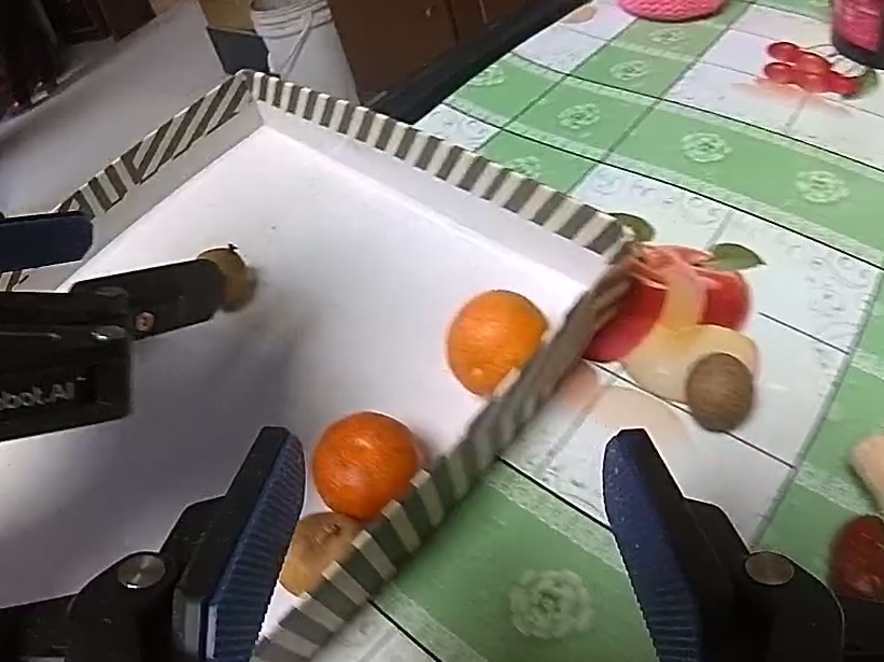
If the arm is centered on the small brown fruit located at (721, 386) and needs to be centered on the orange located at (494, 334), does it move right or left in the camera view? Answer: left
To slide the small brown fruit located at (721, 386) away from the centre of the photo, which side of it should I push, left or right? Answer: left
